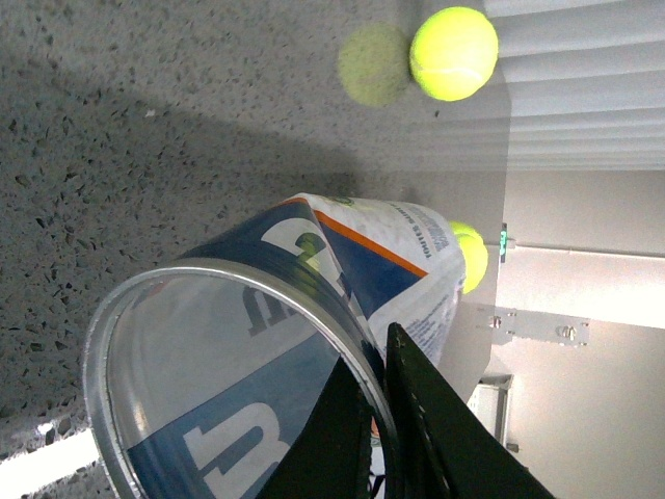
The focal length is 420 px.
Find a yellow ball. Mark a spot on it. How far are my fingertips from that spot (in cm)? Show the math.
Where the fingertips would meet: pixel (368, 343), depth ≈ 10.2 cm
Yellow ball: pixel (455, 44), depth ≈ 29.9 cm
Ahead = object depth - fingertip depth = 29.9 - 10.2 = 19.7 cm
Right of the fingertips ≈ 8.1 cm
Down from the fingertips ≈ -17.5 cm
Straight-line distance = √(ahead² + right² + down²) = √(19.7² + 8.1² + (-17.5)²) = 27.6 cm
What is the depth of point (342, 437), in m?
0.07
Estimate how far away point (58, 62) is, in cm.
10.5
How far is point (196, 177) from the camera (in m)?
0.15
